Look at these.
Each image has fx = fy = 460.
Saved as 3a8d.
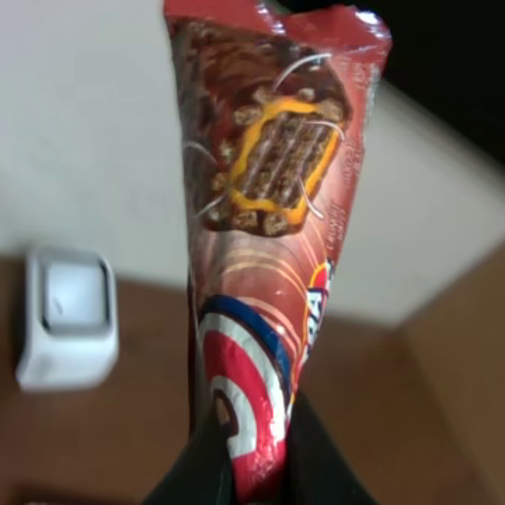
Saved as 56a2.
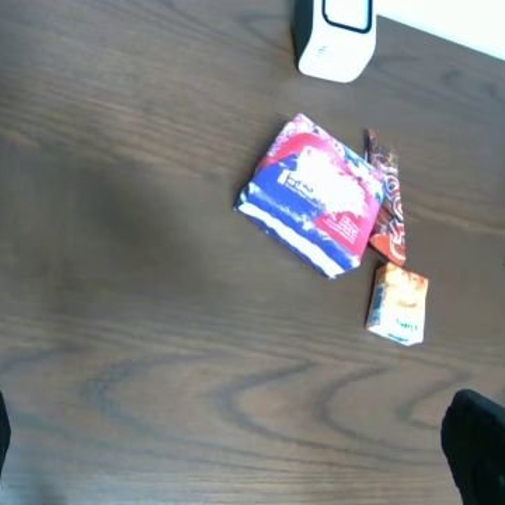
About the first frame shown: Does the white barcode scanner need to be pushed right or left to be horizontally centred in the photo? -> right
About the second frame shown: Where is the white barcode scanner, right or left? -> right
